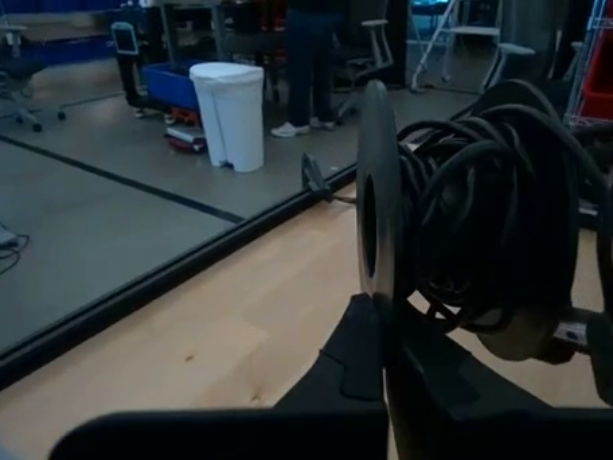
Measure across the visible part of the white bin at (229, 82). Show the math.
Real size ~ 37.5 cm
Edge pixels: (202, 117), (261, 117)
Size in the image = 261 - 202 = 59 px
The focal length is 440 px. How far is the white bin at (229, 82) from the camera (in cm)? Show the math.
Distance = focal length * real size / size in the image = 440 * 37.5 / 59 = 279.7 cm
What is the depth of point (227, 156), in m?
2.848
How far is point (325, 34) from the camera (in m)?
3.084
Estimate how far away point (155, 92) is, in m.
3.224
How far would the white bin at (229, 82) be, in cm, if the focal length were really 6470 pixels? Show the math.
Distance = focal length * real size / size in the image = 6470 * 37.5 / 59 = 4112.3 cm
